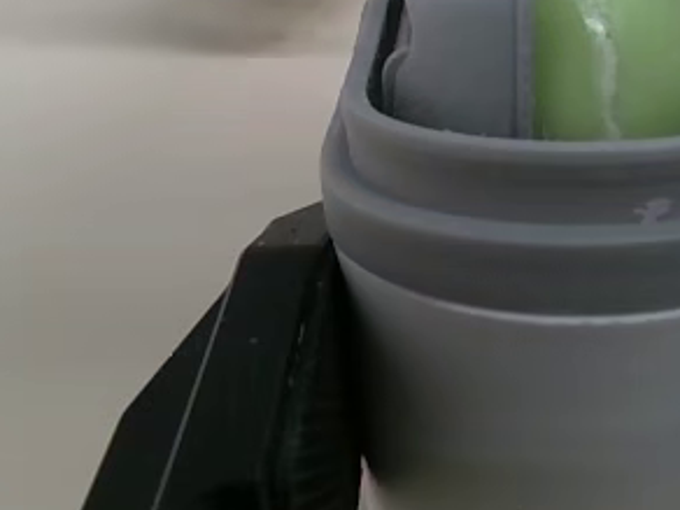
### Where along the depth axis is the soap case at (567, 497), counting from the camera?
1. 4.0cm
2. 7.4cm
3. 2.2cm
2

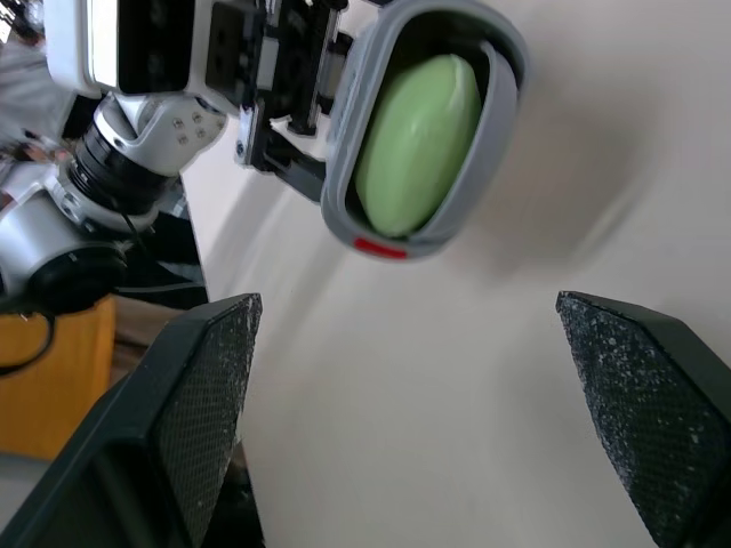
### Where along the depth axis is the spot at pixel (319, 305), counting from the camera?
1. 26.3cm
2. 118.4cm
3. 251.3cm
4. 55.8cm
1

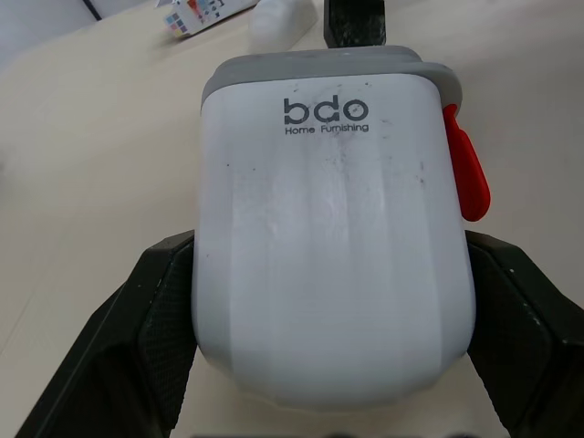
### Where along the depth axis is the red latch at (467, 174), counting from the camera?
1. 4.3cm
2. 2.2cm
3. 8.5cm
3

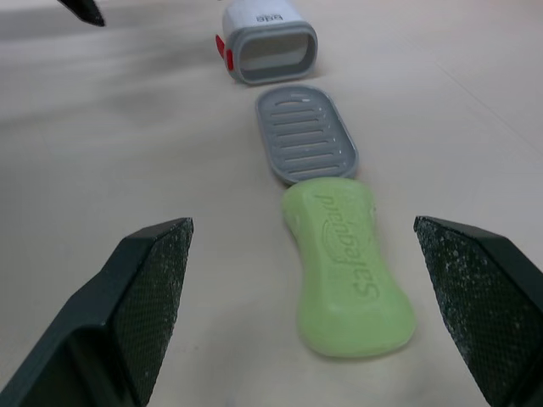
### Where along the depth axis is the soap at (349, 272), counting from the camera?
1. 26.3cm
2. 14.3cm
2

